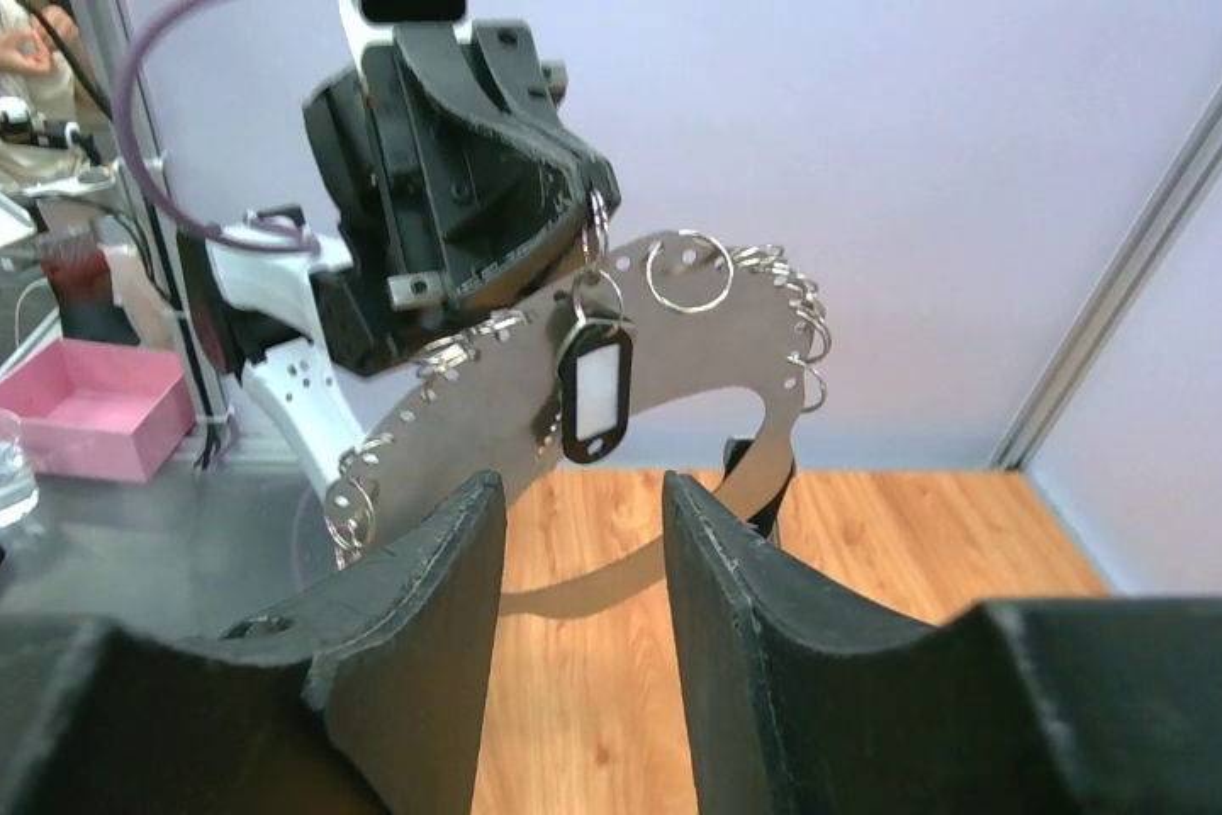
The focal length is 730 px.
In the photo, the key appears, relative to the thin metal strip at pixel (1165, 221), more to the left.
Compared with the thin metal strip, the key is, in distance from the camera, closer.
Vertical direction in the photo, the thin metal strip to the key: down.
